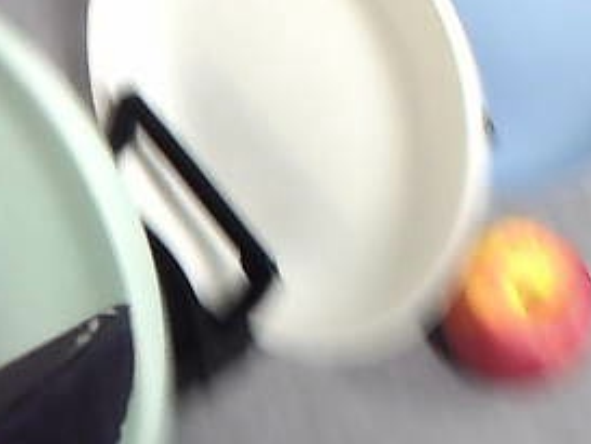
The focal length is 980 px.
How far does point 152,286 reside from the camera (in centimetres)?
30.1

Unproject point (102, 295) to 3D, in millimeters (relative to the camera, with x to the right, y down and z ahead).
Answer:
(-58, 22, 317)

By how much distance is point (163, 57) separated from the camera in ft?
1.443

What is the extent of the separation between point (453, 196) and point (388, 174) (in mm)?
40

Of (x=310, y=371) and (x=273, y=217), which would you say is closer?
(x=273, y=217)

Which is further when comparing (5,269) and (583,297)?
(583,297)

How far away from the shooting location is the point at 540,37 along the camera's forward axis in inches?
18.99

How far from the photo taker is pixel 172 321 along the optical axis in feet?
1.459

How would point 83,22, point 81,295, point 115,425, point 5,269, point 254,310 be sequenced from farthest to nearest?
1. point 83,22
2. point 254,310
3. point 5,269
4. point 81,295
5. point 115,425

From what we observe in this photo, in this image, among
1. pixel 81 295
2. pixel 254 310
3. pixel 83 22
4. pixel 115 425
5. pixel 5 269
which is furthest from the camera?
pixel 83 22

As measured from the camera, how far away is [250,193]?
435 mm

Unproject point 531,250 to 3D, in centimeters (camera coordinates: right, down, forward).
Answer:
(10.9, 1.4, 44.9)

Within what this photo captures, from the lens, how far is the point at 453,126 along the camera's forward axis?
0.345 meters

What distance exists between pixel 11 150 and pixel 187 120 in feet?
0.404

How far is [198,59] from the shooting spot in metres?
0.435

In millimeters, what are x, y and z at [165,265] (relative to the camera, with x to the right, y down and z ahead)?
(-57, 19, 454)

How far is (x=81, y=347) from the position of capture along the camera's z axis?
0.121 m

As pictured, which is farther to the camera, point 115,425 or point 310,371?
point 310,371

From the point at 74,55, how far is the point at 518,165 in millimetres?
232

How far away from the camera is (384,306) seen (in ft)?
1.273

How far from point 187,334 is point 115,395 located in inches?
12.16

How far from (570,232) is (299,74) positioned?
0.213 metres

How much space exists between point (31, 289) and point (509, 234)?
214 mm
